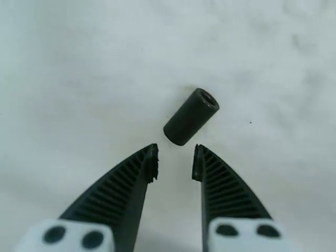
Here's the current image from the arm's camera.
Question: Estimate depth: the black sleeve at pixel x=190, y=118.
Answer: The depth of the black sleeve at pixel x=190, y=118 is 15.1 cm.

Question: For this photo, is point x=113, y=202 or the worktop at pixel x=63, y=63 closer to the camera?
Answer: Of point x=113, y=202 and the worktop at pixel x=63, y=63, the shallower in depth is point x=113, y=202.

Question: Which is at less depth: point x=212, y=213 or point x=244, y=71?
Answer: Of the two, point x=212, y=213 and point x=244, y=71, the one nearest the camera is point x=212, y=213.

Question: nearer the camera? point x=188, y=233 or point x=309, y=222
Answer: Of point x=188, y=233 and point x=309, y=222, the camera is closer to point x=309, y=222.

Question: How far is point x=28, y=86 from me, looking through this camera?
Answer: The distance between the camera and point x=28, y=86 comes out to 18.8 cm.

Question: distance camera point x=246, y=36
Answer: The range from the camera to point x=246, y=36 is 13.0 cm.

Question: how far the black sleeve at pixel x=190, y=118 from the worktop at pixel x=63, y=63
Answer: The estimated distance from the worktop at pixel x=63, y=63 to the black sleeve at pixel x=190, y=118 is 10.1 cm.

